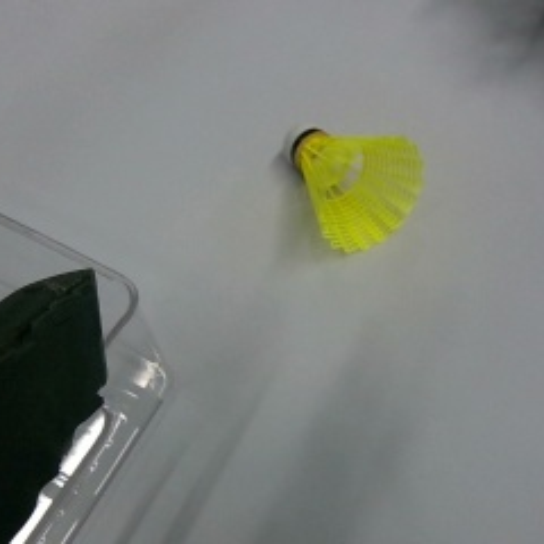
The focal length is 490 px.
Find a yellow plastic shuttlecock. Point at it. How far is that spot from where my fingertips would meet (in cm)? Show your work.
Where the fingertips would meet: pixel (343, 281), depth: about 11.2 cm
Yellow plastic shuttlecock: pixel (361, 171), depth: about 28.0 cm
Ahead = object depth - fingertip depth = 28.0 - 11.2 = 16.8 cm
Right of the fingertips: about 2.5 cm
Down from the fingertips: about -6.0 cm
Straight-line distance = sqrt(ahead^2 + right^2 + down^2) = sqrt(16.8^2 + 2.5^2 + (-6.0)^2) = 18.0 cm
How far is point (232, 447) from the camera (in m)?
0.21
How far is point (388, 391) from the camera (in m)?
0.23
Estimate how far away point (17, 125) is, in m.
0.31
